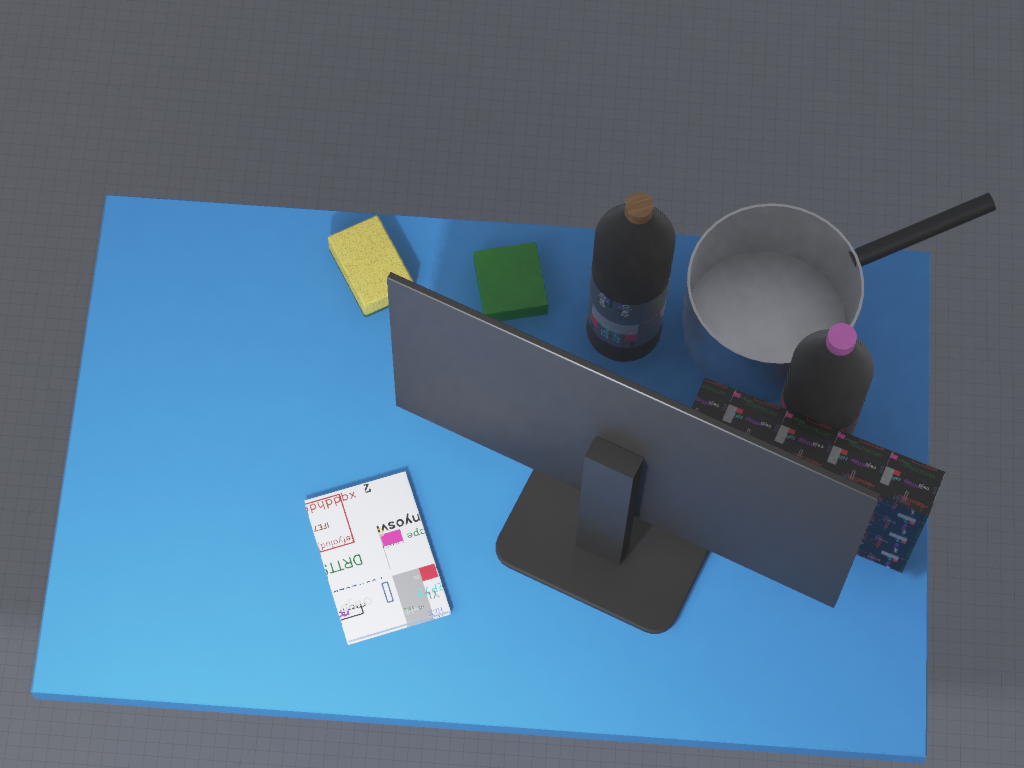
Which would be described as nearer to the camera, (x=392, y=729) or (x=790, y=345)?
(x=790, y=345)

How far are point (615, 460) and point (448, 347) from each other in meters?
0.206

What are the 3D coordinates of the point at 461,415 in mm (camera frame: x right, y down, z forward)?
(-54, 34, 2762)

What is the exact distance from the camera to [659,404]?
248.8 cm

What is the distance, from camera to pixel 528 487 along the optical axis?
2.897m

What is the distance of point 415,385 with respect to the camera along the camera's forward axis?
2748 mm

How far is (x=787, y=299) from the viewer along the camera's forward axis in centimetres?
300.1

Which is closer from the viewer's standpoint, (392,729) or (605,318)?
(605,318)

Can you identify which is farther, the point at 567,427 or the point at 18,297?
the point at 18,297

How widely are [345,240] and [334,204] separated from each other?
3.357 ft

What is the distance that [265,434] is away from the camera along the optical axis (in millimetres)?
2929

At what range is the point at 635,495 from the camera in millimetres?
2702

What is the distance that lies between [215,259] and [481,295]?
0.320m

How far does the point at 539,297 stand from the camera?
297.4cm

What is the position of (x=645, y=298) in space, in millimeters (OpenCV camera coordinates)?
(147, -94, 2819)

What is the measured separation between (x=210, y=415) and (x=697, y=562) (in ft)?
1.909

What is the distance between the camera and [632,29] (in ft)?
13.569
